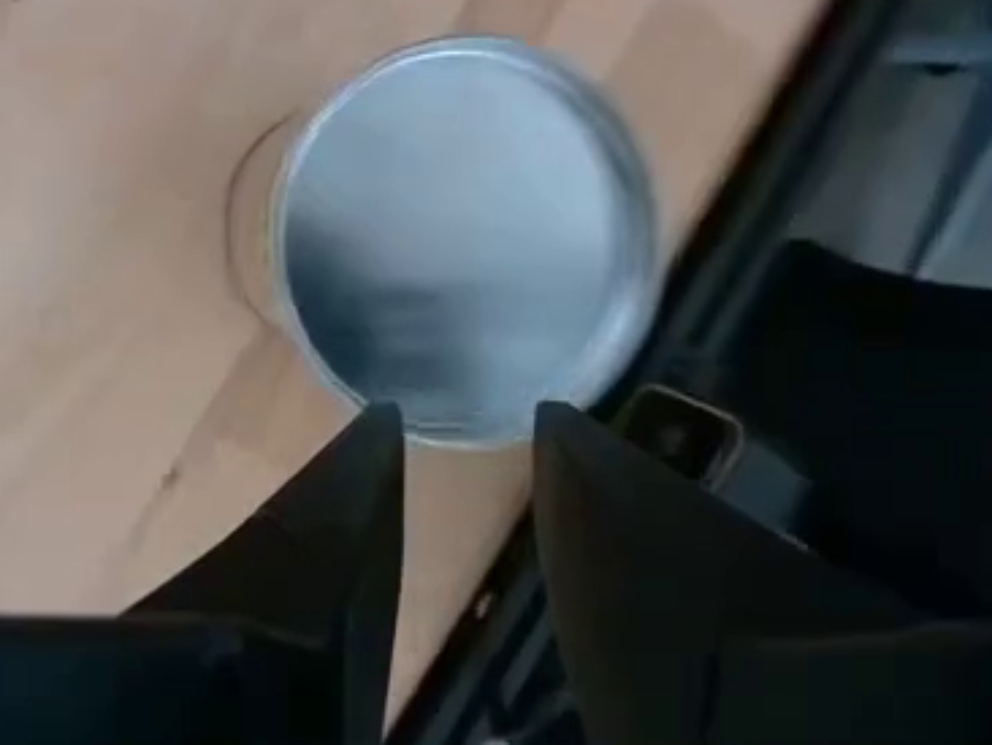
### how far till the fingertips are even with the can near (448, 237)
49 millimeters.

